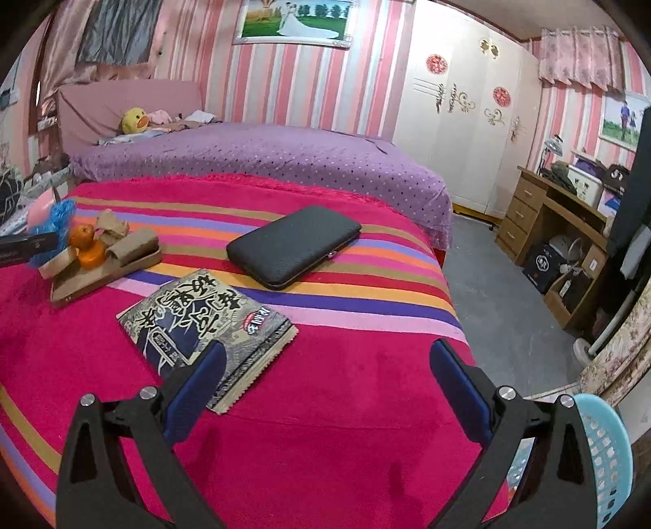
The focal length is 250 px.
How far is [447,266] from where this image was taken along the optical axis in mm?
1373

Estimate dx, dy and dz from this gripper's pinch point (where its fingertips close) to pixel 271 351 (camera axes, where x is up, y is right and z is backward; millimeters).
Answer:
(-21, -38, -31)

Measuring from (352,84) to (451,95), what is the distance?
1.098m

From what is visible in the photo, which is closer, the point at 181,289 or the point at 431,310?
the point at 181,289

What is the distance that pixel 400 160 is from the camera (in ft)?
3.655

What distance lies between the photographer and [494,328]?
0.972 meters

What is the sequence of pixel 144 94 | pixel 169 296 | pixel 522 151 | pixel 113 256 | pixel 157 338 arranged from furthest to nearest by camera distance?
pixel 522 151
pixel 144 94
pixel 113 256
pixel 169 296
pixel 157 338

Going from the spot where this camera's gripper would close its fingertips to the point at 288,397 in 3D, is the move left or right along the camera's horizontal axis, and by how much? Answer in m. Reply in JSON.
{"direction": "left", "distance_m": 0.025}

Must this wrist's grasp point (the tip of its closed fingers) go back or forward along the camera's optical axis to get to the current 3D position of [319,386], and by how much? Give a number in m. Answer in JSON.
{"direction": "forward", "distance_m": 0.019}

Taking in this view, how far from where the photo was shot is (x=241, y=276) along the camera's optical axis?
0.744 ft

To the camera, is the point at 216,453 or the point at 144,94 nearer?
the point at 216,453

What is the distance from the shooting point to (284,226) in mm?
279

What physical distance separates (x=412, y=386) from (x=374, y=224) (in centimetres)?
23.7

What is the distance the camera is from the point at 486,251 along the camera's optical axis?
1.673 meters

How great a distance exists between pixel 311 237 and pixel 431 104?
2.288 metres

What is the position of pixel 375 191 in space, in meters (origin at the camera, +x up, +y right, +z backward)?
(0.287, 0.185, -0.913)

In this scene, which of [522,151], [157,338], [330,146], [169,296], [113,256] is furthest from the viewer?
[522,151]

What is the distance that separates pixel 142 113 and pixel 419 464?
230.7 centimetres

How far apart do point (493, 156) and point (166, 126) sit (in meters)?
3.058

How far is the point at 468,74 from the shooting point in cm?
153.5

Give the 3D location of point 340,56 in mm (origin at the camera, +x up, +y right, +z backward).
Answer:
(2290, 150, -2017)

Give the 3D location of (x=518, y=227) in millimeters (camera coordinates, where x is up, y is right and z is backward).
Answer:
(326, 1568, -1596)

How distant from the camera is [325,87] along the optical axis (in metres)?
2.247

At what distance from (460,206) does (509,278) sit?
3.741ft

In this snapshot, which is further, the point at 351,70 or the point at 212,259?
the point at 351,70

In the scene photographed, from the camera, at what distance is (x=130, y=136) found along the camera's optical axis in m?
1.126

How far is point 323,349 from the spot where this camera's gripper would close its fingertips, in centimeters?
4.9
